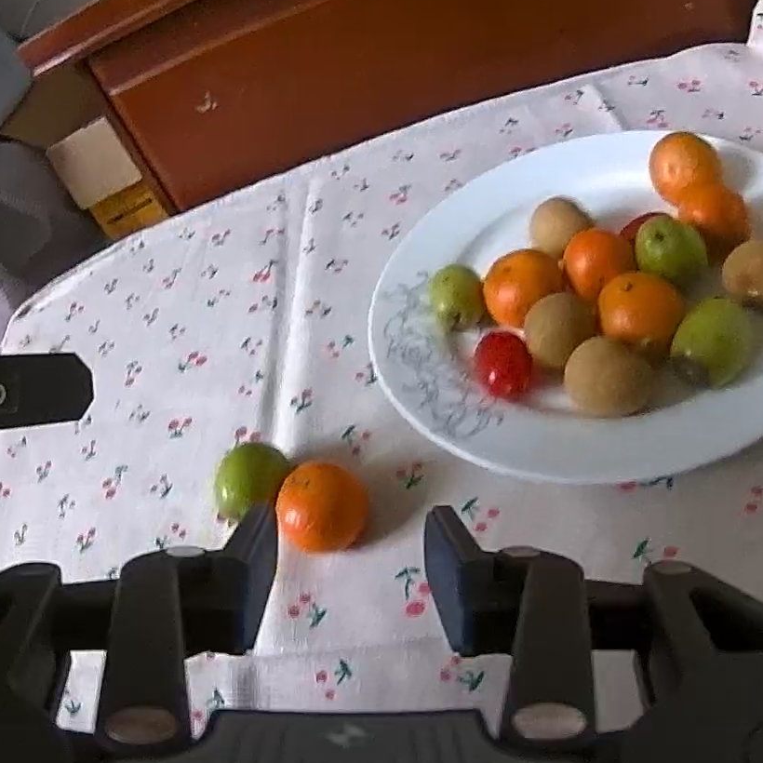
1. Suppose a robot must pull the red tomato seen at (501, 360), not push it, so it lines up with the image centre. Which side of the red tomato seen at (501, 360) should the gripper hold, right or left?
left
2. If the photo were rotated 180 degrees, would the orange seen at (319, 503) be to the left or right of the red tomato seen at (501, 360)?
right
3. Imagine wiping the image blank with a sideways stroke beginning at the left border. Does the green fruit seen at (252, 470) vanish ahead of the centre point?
yes
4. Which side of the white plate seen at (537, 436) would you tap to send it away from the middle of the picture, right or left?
left
